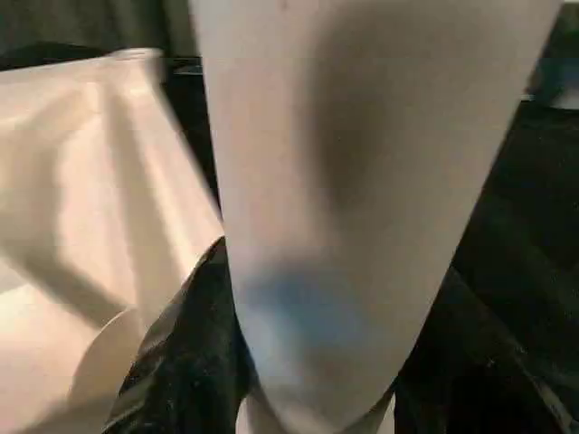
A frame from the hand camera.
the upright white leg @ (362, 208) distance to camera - 4.8 centimeters
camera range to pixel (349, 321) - 6.0 centimeters
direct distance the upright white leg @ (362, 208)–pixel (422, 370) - 4.4 centimeters
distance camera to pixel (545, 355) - 19.4 centimeters
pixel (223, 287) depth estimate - 7.3 centimeters
